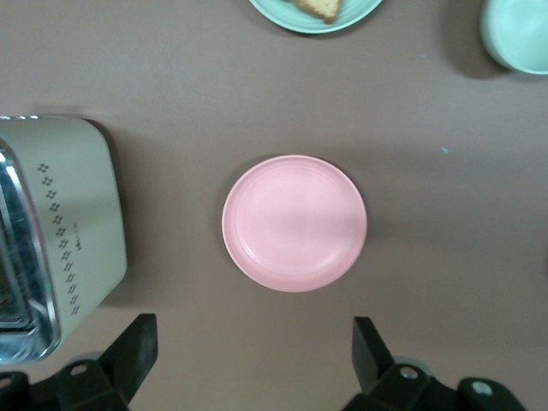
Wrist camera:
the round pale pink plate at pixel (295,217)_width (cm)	20.4
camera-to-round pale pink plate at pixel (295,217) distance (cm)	47.9
